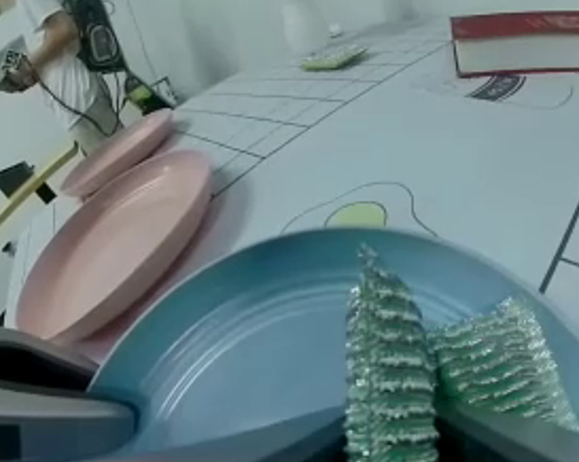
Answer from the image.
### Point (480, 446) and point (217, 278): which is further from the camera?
Point (217, 278).

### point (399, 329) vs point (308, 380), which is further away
Point (308, 380).

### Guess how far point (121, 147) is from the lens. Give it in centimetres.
Roughly 66.7 cm.

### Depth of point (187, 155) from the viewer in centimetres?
Roughly 36.9 cm.

